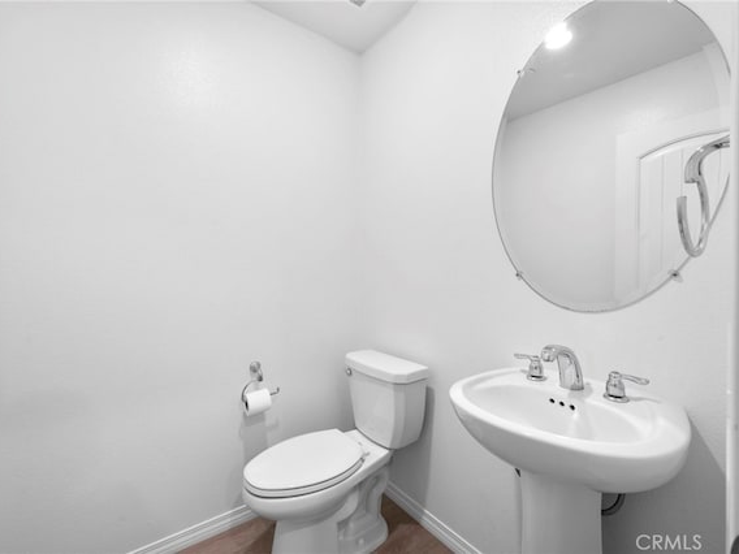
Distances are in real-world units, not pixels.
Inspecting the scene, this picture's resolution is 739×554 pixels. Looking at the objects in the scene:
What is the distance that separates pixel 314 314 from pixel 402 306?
0.47m

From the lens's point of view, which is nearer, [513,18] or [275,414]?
[513,18]

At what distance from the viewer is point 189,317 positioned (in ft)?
4.67

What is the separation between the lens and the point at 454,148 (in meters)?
1.39

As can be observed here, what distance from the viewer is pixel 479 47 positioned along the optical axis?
4.23ft

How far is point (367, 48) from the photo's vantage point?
6.18ft

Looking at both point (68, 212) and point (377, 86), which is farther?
point (377, 86)

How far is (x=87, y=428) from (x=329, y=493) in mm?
916

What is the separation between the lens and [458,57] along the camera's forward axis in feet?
4.50

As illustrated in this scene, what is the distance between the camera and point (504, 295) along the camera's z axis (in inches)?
48.5

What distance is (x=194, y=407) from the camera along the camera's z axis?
1.43 m

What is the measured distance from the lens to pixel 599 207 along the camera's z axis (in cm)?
103

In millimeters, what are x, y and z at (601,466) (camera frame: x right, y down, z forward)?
(435, 355, 642)

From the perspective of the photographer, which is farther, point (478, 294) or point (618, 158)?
point (478, 294)

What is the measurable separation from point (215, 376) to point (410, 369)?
85 cm

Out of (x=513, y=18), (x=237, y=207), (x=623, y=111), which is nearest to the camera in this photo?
(x=623, y=111)

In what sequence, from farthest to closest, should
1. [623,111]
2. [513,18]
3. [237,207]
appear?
[237,207] > [513,18] > [623,111]

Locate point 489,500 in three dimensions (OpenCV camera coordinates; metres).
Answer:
(0.45, 0.83, 1.27)

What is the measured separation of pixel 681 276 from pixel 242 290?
5.03 ft

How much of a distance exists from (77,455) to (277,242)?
3.63 feet

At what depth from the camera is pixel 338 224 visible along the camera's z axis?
186 centimetres

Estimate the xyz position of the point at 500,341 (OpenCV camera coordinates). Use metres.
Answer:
(0.48, 0.24, 1.25)

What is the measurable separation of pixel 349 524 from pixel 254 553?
397 mm
